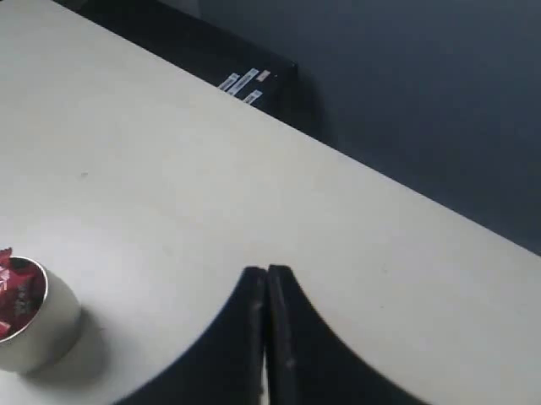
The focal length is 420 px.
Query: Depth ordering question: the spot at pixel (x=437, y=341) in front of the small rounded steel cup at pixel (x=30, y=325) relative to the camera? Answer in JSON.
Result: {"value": false}
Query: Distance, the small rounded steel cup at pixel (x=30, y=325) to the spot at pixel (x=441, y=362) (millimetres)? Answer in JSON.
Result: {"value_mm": 307}
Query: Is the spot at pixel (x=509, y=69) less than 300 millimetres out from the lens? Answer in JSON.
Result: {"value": false}
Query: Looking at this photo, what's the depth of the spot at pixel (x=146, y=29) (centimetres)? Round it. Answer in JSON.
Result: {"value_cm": 90}
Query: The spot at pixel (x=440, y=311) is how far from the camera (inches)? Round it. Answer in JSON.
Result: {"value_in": 14}
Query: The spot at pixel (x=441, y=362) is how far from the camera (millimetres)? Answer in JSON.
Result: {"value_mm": 338}
